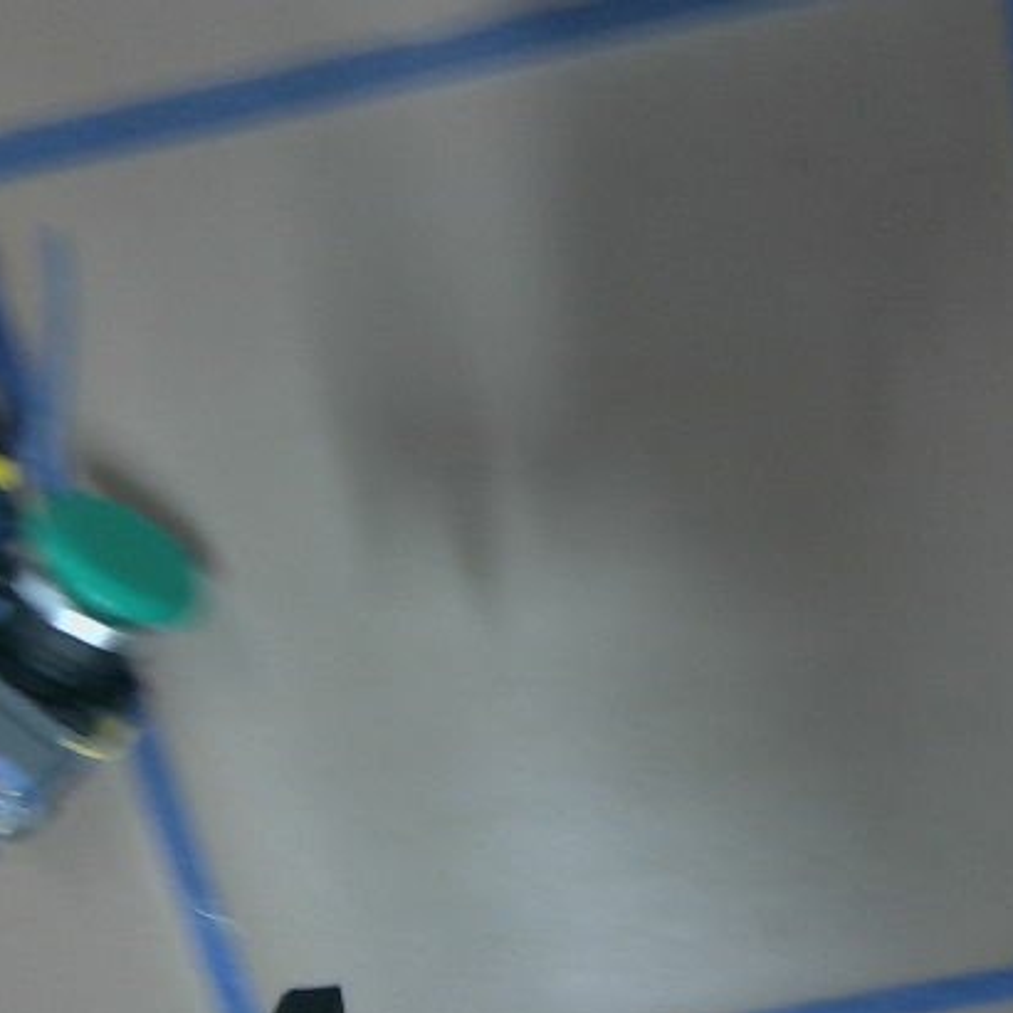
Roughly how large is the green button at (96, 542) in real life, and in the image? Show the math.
Actual span ≈ 4.0 cm
Endpoints: (53, 498), (177, 623)
Span in the image = √((177 − 53)² + (623 − 498)²) = 176 px
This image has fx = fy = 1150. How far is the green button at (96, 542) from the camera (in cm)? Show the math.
Distance = focal length × actual span / span in the image = 1150 × 4.0 / 176 = 26.1 cm
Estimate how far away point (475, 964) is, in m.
0.295
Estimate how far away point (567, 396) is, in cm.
26.3
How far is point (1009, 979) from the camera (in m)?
0.297
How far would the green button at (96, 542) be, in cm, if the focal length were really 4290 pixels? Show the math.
Distance = focal length × actual span / span in the image = 4290 × 4.0 / 176 = 97.5 cm
